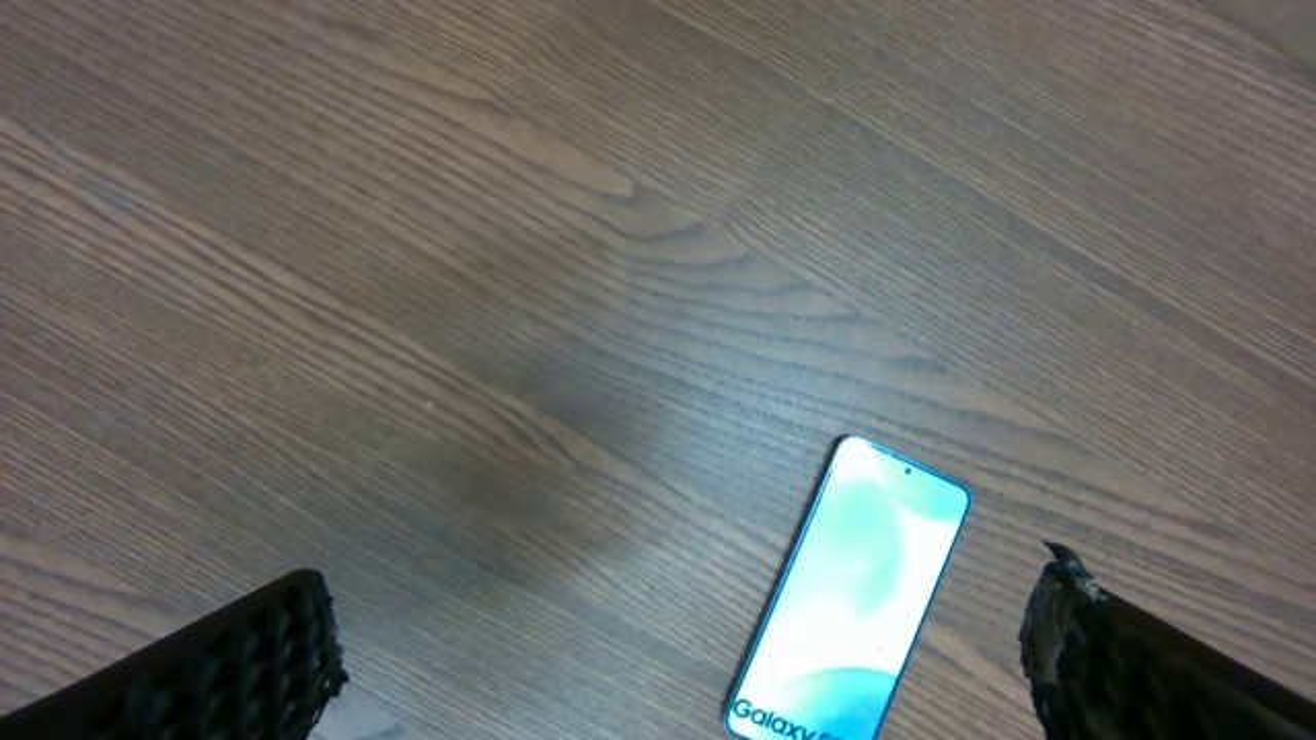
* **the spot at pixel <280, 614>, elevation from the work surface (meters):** 0.247
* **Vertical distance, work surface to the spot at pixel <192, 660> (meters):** 0.260
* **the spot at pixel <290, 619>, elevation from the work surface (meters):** 0.245
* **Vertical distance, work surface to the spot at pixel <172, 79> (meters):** 0.000
